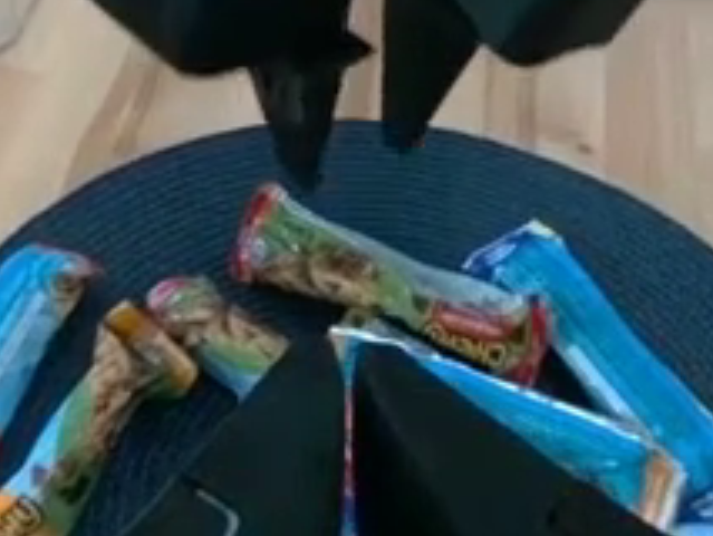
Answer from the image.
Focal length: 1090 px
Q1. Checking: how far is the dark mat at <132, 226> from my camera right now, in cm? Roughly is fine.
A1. 45

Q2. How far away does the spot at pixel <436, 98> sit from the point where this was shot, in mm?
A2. 381

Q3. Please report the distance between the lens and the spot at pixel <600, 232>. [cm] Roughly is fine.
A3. 48

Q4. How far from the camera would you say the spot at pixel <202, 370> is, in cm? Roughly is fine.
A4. 40

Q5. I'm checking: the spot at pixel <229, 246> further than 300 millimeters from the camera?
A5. Yes

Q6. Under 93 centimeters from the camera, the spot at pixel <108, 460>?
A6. Yes

